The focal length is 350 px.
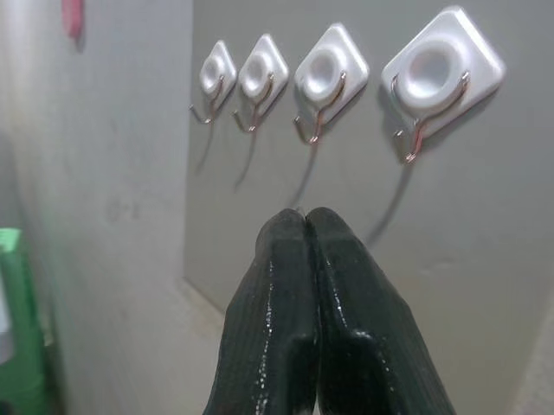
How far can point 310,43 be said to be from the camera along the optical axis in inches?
7.99

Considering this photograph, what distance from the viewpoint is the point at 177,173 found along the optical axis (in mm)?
364

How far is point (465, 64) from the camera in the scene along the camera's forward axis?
140 millimetres

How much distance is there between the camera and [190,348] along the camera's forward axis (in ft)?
1.238

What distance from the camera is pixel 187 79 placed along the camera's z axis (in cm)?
32.7

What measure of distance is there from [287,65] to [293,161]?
0.195 feet

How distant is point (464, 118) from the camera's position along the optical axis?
14.5 centimetres

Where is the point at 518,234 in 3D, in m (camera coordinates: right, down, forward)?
(0.093, 0.013, 0.135)

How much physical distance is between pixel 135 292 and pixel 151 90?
28.1 centimetres

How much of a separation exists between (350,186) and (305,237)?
4.82 inches

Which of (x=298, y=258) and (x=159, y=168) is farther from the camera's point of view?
(x=159, y=168)

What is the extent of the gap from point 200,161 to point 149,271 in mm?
204

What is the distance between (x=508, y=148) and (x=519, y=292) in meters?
0.056

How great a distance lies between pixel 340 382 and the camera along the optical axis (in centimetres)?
6.1

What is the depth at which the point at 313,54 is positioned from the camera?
0.202 meters

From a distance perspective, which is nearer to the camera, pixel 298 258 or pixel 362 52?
pixel 298 258

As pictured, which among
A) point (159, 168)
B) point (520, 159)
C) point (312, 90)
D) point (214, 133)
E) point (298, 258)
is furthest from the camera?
point (159, 168)

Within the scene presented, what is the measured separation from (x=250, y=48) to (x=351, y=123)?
0.103 metres

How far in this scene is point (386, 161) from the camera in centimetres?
17.5

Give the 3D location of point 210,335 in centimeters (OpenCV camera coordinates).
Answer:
(-6.4, 12.8, 34.0)

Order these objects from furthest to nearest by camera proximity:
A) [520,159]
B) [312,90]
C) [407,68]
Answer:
[312,90] > [407,68] > [520,159]

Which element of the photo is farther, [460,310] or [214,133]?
[214,133]

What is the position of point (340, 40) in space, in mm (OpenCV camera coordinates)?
(34, -85, 187)
